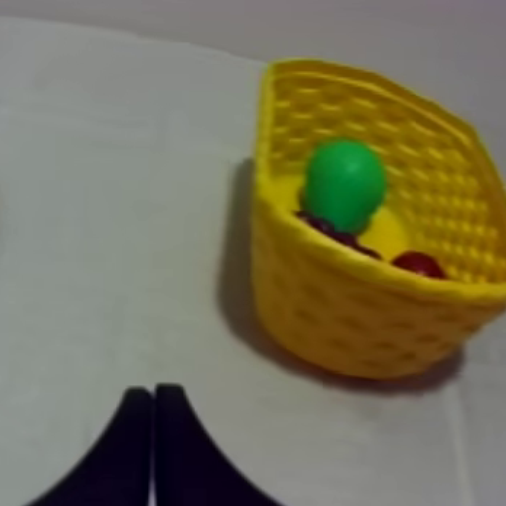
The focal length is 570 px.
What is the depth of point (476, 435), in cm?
31.7
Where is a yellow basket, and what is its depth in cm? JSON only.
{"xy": [371, 319], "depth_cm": 26.5}
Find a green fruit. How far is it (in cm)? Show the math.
Location: (345, 173)
Edges: (310, 162), (378, 204)
Span in the image = sqrt((378 - 310)^2 + (204 - 162)^2) = 80 px
Actual span: about 5.7 cm
Distance from the camera = focal length * actual span / span in the image = 570 * 5.7 / 80 = 40.6 cm
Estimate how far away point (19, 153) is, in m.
0.420
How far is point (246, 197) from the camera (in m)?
0.433
